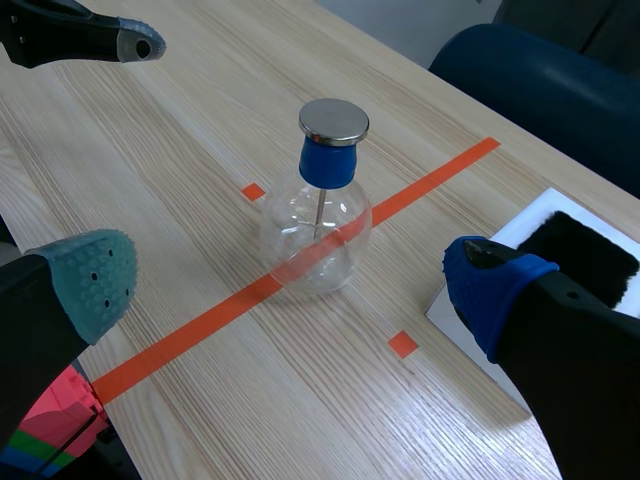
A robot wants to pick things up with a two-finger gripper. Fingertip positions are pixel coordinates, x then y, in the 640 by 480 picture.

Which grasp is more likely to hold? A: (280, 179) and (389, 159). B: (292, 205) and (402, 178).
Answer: A

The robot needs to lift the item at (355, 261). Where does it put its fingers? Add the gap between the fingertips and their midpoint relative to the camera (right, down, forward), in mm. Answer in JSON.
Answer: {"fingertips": [[282, 171], [372, 141]], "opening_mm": 77, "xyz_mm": [3, -59, 279]}

